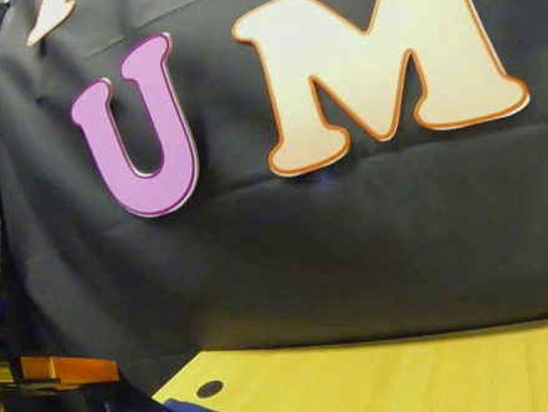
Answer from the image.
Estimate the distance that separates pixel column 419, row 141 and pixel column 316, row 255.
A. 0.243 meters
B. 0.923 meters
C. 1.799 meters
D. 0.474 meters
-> A. 0.243 meters
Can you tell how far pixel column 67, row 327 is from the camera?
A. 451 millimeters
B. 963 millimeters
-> B. 963 millimeters
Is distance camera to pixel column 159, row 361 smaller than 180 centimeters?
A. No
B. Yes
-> B. Yes
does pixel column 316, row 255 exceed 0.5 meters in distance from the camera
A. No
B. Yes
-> B. Yes
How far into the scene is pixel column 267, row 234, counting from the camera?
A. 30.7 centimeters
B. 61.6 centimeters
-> B. 61.6 centimeters
